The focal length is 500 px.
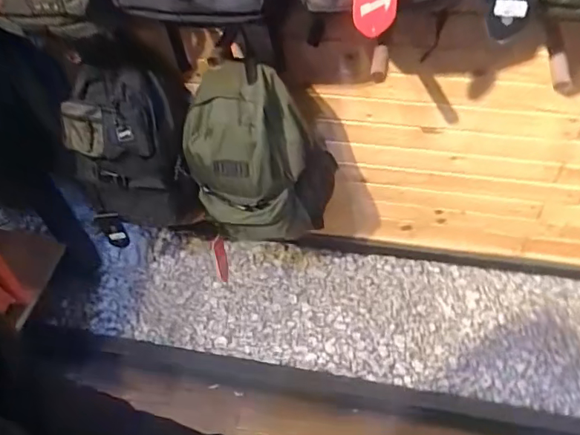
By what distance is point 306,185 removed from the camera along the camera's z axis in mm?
1150

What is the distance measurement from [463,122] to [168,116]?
2.248ft

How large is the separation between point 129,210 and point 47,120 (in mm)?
299

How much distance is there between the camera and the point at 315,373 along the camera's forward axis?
1.362 meters

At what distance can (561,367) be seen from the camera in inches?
51.22

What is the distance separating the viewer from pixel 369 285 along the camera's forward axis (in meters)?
1.507

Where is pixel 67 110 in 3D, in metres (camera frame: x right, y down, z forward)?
(-0.488, -0.235, 1.104)

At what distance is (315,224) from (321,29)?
17.21 inches

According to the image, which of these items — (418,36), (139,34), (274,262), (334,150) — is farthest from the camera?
(274,262)

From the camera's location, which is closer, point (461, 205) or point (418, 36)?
point (418, 36)

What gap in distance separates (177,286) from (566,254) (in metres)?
1.137

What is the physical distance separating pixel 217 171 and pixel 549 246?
36.25 inches

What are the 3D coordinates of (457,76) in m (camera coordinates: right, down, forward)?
(0.344, -0.288, 1.031)

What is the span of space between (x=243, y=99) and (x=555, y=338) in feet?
3.380

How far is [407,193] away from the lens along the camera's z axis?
136.6cm

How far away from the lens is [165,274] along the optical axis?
63.52 inches

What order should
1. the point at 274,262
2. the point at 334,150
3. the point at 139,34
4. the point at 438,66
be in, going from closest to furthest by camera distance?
1. the point at 438,66
2. the point at 139,34
3. the point at 334,150
4. the point at 274,262

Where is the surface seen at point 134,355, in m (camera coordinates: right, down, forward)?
(-0.442, 0.392, 1.432)

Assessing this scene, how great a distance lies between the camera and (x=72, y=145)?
1181 mm

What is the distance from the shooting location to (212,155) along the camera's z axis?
109.6 centimetres

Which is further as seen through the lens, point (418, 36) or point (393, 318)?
point (393, 318)

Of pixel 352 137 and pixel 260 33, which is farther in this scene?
pixel 352 137

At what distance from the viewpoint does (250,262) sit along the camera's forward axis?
1.616 m
